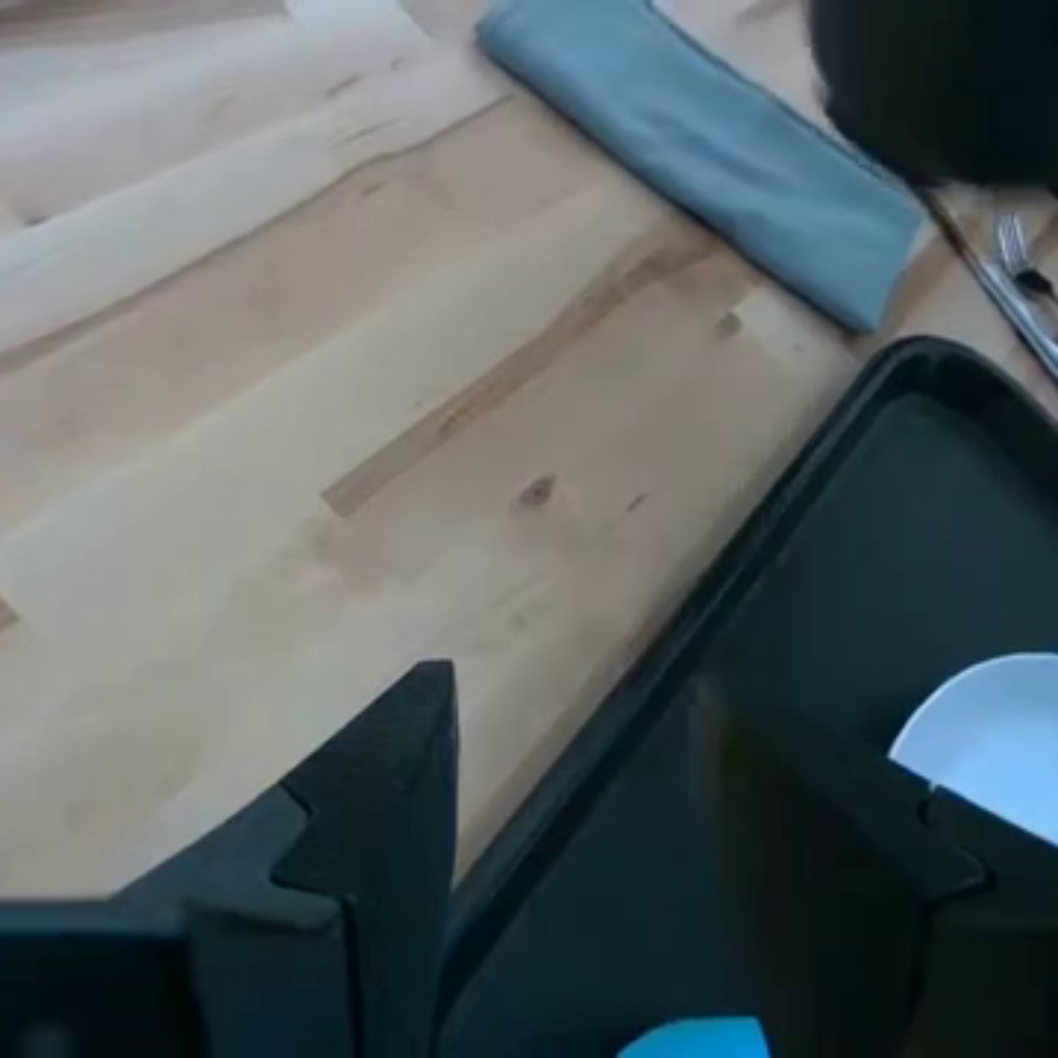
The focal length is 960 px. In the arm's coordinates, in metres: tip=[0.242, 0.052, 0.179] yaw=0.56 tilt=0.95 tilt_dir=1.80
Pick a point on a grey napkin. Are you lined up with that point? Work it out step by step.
Grey napkin: at (712, 142)
Spot straight below the gripper: (245, 924)
Gap right in the image ~ 0.181 m
Gap up in the image ~ 0.379 m
Image right, in the arm's axes = (cos(yaw), sin(yaw)) = (cos(0.56), sin(0.56)) = (0.847, 0.531)
Image up, in the arm's axes = (-sin(yaw), cos(yaw)) = (-0.531, 0.847)
Move = gap right * image right + gap up * image up = 0.181 * (0.847, 0.531) + 0.379 * (-0.531, 0.847) = (-0.048, 0.417) m
Target = tip + move = (0.242, 0.052) + (-0.048, 0.417) = (0.194, 0.469) m
Distance to move = sqrt((-0.048)**2 + 0.417**2) = 0.420 m
Lined up (within 0.02 m)? 0.420 >= 0.02, so no
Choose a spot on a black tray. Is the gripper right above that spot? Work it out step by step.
Black tray: at (941, 548)
Spot straight below the gripper: (245, 924)
Gap right in the image ~ 0.284 m
Gap up in the image ~ 0.171 m
Image right, in the arm's axes = (cos(yaw), sin(yaw)) = (cos(0.56), sin(0.56)) = (0.847, 0.531)
Image up, in the arm's axes = (-sin(yaw), cos(yaw)) = (-0.531, 0.847)
Move = gap right * image right + gap up * image up = 0.284 * (0.847, 0.531) + 0.171 * (-0.531, 0.847) = (0.150, 0.296) m
Target = tip + move = (0.242, 0.052) + (0.150, 0.296) = (0.392, 0.348) m
Distance to move = sqrt(0.150**2 + 0.296**2) = 0.332 m
Lined up (within 0.02 m)? 0.332 >= 0.02, so no
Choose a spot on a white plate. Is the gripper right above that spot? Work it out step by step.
White plate: at (1047, 736)
Spot straight below the gripper: (245, 924)
Gap right in the image ~ 0.308 m
Gap up in the image ~ 0.085 m
Image right, in the arm's axes = (cos(yaw), sin(yaw)) = (cos(0.56), sin(0.56)) = (0.847, 0.531)
Image up, in the arm's axes = (-sin(yaw), cos(yaw)) = (-0.531, 0.847)
Move = gap right * image right + gap up * image up = 0.308 * (0.847, 0.531) + 0.085 * (-0.531, 0.847) = (0.216, 0.236) m
Target = tip + move = (0.242, 0.052) + (0.216, 0.236) = (0.458, 0.288) m
Distance to move = sqrt(0.216**2 + 0.236**2) = 0.320 m
Lined up (within 0.02 m)? 0.320 >= 0.02, so no
